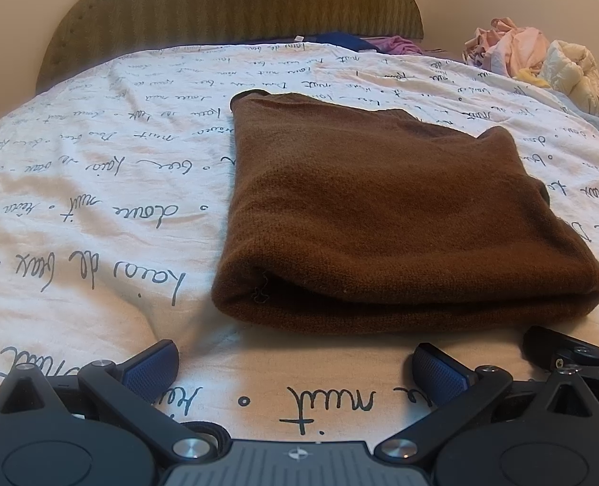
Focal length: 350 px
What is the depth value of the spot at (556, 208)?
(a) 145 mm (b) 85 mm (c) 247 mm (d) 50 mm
(c) 247 mm
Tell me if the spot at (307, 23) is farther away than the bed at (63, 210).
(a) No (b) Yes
(b) Yes
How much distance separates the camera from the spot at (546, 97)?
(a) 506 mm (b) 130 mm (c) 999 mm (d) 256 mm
(a) 506 mm
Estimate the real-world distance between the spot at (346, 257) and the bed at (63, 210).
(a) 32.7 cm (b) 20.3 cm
(b) 20.3 cm
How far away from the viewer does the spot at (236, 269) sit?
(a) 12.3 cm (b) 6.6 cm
(a) 12.3 cm
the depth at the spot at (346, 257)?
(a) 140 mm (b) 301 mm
(a) 140 mm
